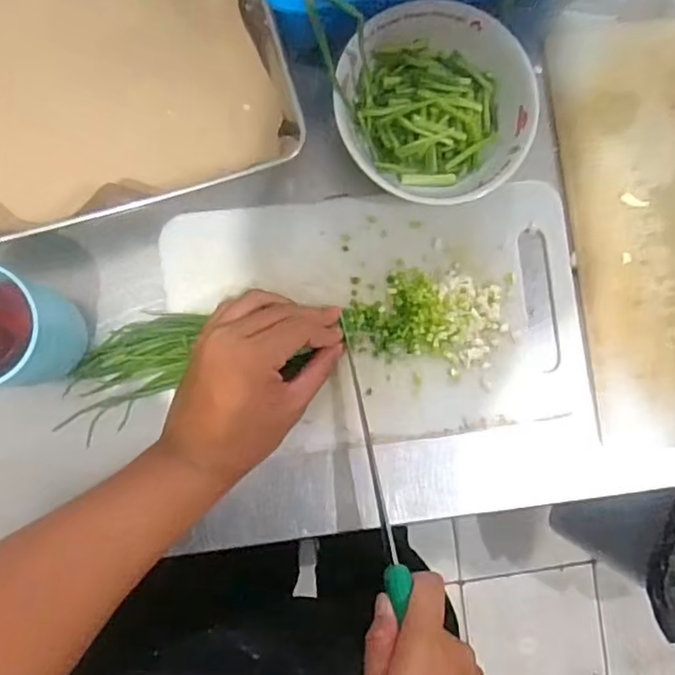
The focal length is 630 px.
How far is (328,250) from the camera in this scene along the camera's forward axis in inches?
19.74

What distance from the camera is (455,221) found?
50.3 centimetres

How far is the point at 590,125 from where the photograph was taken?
51.6cm

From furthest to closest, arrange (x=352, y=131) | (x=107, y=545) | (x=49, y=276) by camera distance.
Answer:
1. (x=49, y=276)
2. (x=352, y=131)
3. (x=107, y=545)

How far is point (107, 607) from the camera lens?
1.174 feet

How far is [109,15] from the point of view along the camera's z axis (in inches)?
19.77

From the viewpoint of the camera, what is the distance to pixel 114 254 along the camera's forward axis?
48.4cm

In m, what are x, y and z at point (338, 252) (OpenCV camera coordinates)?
(0.001, -0.068, 0.502)

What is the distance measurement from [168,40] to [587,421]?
0.454m

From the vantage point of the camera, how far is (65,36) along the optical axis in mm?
497

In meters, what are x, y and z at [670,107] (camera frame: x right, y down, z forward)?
(0.272, -0.188, 0.519)

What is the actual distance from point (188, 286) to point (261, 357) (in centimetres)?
10.5

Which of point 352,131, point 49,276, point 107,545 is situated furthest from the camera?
point 49,276

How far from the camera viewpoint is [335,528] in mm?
495

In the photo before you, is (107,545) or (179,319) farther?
(179,319)

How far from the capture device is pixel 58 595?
33.6 cm

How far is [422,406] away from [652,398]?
0.190 metres

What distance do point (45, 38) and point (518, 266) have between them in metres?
0.416

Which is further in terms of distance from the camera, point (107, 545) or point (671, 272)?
point (671, 272)

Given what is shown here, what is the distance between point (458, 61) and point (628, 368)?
11.01 inches

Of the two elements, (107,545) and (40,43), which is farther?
(40,43)

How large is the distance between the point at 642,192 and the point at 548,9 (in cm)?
17.0

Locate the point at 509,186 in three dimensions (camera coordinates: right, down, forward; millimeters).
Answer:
(138, -121, 508)
